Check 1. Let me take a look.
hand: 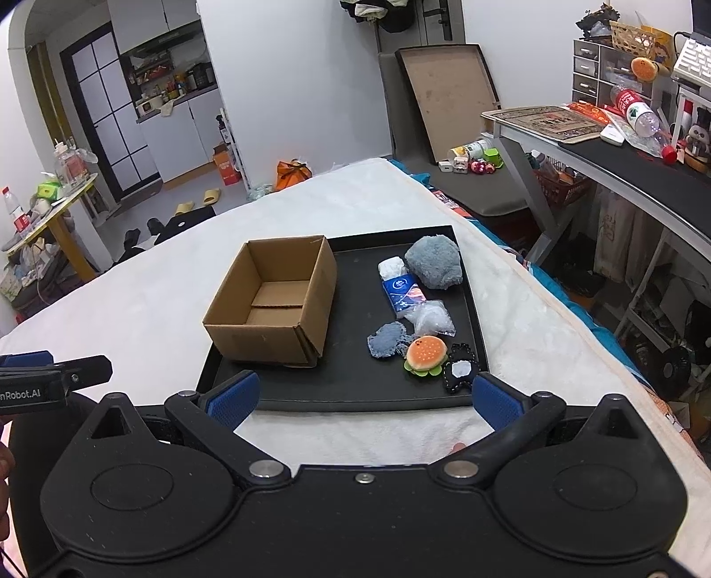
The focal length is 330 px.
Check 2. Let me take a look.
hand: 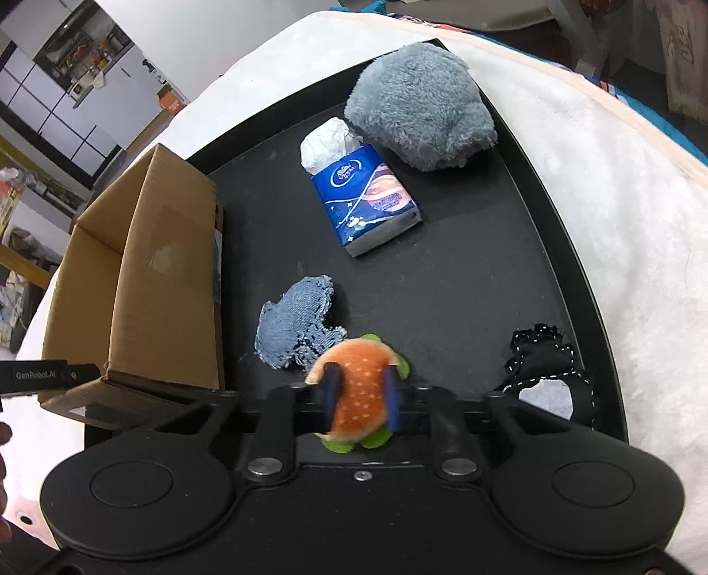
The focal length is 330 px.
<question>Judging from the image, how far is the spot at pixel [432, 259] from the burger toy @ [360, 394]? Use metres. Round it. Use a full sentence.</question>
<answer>distance from the spot at pixel [432, 259] to the burger toy @ [360, 394] is roughly 0.09 metres</answer>
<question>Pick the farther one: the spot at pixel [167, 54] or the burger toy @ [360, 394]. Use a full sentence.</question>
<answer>Of the spot at pixel [167, 54] and the burger toy @ [360, 394], the one with the larger depth is the spot at pixel [167, 54].</answer>
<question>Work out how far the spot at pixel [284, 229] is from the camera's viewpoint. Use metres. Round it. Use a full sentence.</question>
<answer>The image puts the spot at pixel [284, 229] at a depth of 0.24 metres.</answer>
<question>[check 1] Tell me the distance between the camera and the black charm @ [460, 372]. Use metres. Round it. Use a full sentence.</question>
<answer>The range from the camera to the black charm @ [460, 372] is 0.39 metres.</answer>
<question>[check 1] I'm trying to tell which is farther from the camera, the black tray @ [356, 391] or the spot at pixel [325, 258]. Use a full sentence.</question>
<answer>Of the black tray @ [356, 391] and the spot at pixel [325, 258], the camera is farther from the spot at pixel [325, 258].</answer>
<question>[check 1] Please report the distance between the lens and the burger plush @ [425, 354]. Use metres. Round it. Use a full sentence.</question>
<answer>The camera is separated from the burger plush @ [425, 354] by 0.41 metres.</answer>
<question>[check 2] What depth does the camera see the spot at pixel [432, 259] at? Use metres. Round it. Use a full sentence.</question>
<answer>Along the camera's viewing axis, the spot at pixel [432, 259] is 0.18 metres out.</answer>
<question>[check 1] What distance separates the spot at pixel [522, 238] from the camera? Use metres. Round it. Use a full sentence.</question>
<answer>In camera coordinates, the spot at pixel [522, 238] has a depth of 0.80 metres.</answer>
